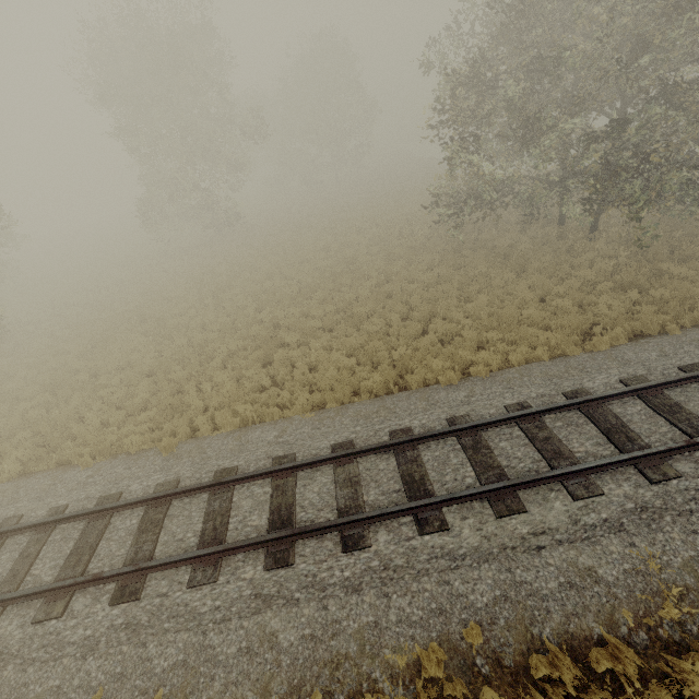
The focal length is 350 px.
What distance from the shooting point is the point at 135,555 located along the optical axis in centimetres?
676

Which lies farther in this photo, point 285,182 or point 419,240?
point 285,182

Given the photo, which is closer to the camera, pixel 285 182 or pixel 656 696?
pixel 656 696

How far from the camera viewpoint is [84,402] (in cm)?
1258

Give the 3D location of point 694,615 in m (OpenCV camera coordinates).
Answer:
(4.83, 3.72, 4.89)

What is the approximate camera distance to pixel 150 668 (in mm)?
5375

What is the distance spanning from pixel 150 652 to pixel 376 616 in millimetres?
3651

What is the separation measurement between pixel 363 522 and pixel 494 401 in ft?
14.1

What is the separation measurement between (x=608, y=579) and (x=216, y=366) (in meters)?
12.2

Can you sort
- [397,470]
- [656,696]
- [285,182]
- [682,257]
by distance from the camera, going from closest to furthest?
[656,696] < [397,470] < [682,257] < [285,182]

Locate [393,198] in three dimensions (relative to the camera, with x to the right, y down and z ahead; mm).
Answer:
(3898, -13329, 30797)

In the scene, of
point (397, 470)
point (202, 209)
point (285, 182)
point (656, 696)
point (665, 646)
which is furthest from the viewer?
point (285, 182)

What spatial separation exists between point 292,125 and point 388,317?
1340 inches

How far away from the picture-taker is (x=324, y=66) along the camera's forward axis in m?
33.7

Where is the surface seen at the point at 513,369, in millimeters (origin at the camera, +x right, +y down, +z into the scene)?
(4490, 552, 9547)

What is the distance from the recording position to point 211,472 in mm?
8219

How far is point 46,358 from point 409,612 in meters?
19.0

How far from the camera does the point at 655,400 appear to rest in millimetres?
7527

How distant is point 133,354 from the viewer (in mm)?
14430

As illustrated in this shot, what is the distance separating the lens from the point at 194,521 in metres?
7.20

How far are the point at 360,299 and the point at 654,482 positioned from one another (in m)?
11.4

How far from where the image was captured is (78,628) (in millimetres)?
5918

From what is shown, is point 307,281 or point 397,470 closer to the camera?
point 397,470
